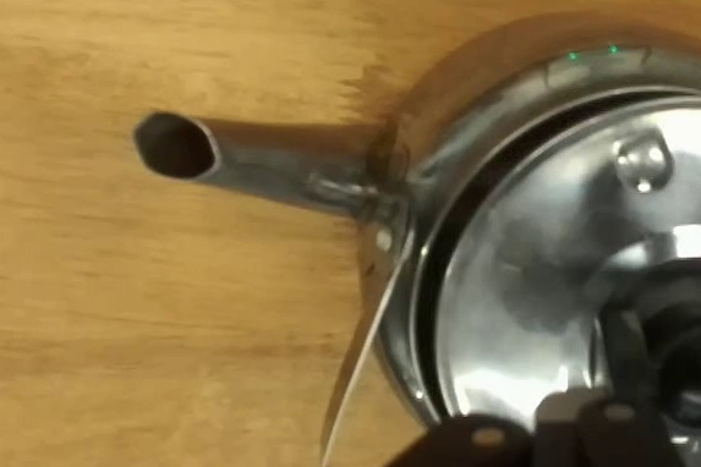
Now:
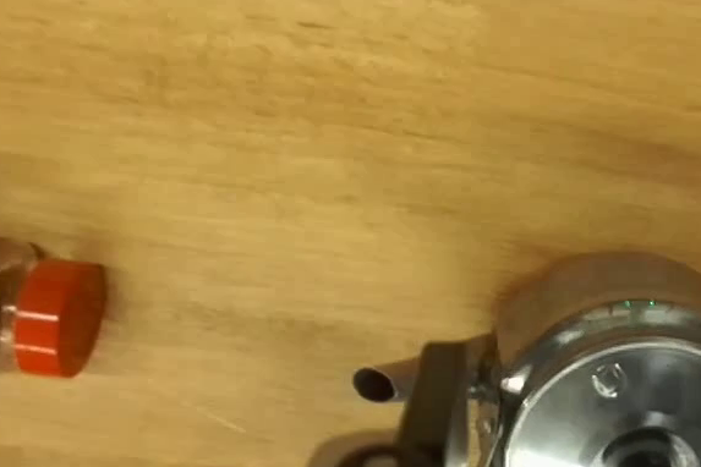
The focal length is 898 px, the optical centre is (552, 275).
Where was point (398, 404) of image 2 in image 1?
[217, 186]
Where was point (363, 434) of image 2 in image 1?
[164, 250]
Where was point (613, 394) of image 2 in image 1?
moved
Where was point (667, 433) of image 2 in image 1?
moved
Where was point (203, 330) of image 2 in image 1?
out of view
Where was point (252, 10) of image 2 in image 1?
out of view
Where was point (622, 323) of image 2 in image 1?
moved
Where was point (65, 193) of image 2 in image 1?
out of view
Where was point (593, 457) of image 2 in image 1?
moved
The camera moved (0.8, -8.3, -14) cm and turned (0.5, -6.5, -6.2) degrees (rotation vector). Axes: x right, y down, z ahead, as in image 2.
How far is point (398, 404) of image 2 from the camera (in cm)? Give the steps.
Match in image 1: (217, 186)
Lens distortion: small
Corrected for the turn = (217, 186) rotated by (-0.5, 6.5, 6.2) degrees = (339, 168)
Disparity in y = 168 - 404 = -236 px
Pixels from centre = 168 - 275 = -107 px
Depth = (focal length * move down - pixels from centre * move ahead) / disparity = (898 * (-8.3) - (-107) * (-14)) / (-236) = (-7453.4 - 1498) / (-236) = -8951.4 / (-236) = 37.9 cm
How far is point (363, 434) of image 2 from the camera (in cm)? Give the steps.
Match in image 1: (164, 250)
Lens distortion: small
Corrected for the turn = (164, 250) rotated by (-0.5, 6.5, 6.2) degrees = (284, 224)
Disparity in y = 224 - 434 = -210 px
Pixels from centre = 224 - 275 = -51 px
Depth = (focal length * move down - pixels from centre * move ahead) / disparity = (898 * (-8.3) - (-51) * (-14)) / (-210) = (-7453.4 - 714) / (-210) = -8167.4 / (-210) = 38.9 cm
